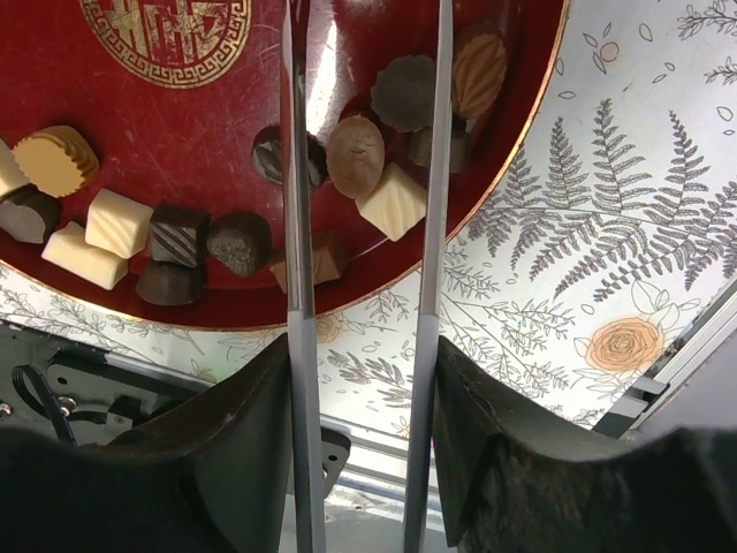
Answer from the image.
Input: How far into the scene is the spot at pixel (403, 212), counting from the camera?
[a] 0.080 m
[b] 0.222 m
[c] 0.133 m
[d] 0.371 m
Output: [b] 0.222 m
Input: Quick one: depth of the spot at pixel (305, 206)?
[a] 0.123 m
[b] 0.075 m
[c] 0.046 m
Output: [a] 0.123 m
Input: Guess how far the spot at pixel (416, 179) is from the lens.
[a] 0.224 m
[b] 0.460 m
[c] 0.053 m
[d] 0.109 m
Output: [a] 0.224 m
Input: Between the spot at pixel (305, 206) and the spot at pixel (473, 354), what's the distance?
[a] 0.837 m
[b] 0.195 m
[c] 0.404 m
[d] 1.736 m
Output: [b] 0.195 m
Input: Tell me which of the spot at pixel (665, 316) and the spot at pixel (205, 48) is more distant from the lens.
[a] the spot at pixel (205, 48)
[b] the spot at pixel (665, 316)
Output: [b] the spot at pixel (665, 316)
